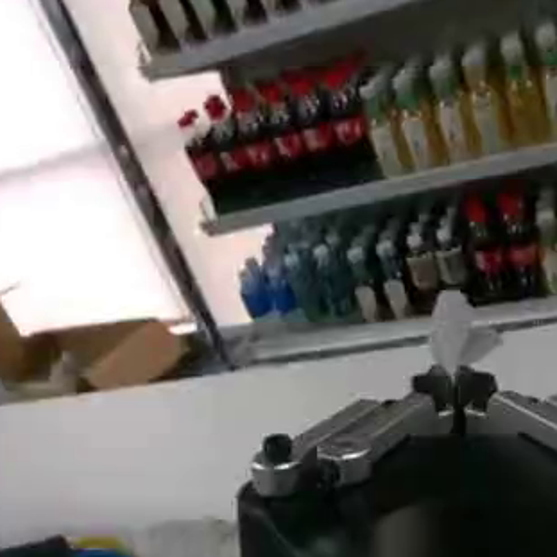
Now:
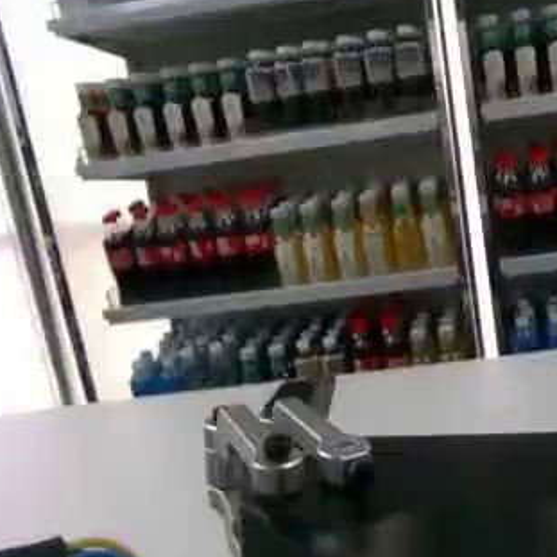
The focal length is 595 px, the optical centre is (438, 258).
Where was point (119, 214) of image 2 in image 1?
[195, 114]
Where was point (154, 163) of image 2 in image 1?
[221, 50]
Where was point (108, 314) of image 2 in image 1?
[205, 226]
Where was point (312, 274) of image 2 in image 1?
[416, 161]
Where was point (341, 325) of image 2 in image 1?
[453, 215]
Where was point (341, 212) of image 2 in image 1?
[441, 81]
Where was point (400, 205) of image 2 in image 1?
[513, 63]
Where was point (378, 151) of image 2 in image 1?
out of view
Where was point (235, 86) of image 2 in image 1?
out of view
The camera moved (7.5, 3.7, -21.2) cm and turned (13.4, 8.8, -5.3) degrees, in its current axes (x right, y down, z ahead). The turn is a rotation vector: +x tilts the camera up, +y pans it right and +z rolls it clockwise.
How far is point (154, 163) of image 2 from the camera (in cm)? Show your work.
In image 1: (221, 50)
Lens distortion: small
With the camera's turn undone = (221, 50) rotated by (-13.4, -8.8, 5.3) degrees = (141, 165)
Disparity in x = 141 - 154 = -13 px
Pixels from centre = 141 - 438 = -297 px
Depth = (focal length × move right - pixels from centre × move ahead) / disparity = (595 × 7.5 - (-297) × (-21.2)) / (-13) = (4462.5 - 6296.4) / (-13) = -1833.9 / (-13) = 141.1 cm
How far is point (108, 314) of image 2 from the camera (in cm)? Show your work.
In image 1: (205, 226)
Lens distortion: small
With the camera's turn undone = (205, 226) rotated by (-13.4, -8.8, 5.3) degrees = (86, 341)
Disparity in y = 341 - 314 = 27 px
Pixels from centre = 341 - 258 = 83 px
Depth = (focal length × move down - pixels from centre × move ahead) / disparity = (595 × 3.7 - 83 × (-21.2)) / 27 = (2201.5 - (-1759.6)) / 27 = 3961.1 / 27 = 146.7 cm
